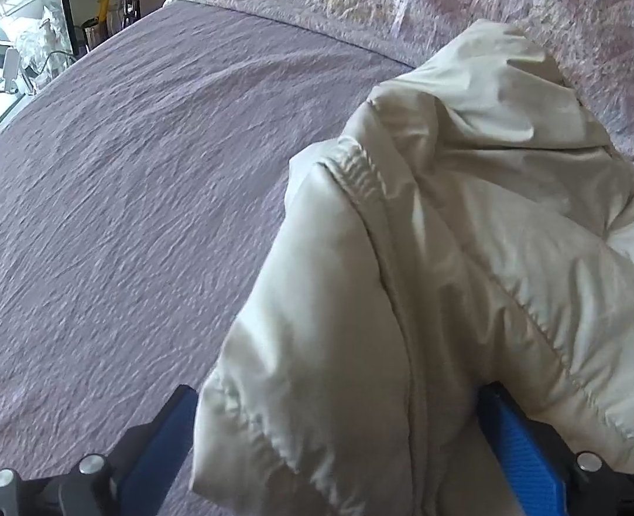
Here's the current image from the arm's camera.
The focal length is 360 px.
> What's the difference between how far the point at (254, 170) is and how far the point at (226, 417) is from the camera (inches)? A rough figure will do.
~5in
> farther from camera: the point at (319, 23) or the point at (237, 306)?
the point at (319, 23)
> Compare the depth of the point at (270, 142) and the point at (349, 498); which is closer to the camera?
the point at (349, 498)
> What is the true 3D distance from the point at (349, 498) to the point at (319, 23) (inches)? A rough figure will do.
~14in
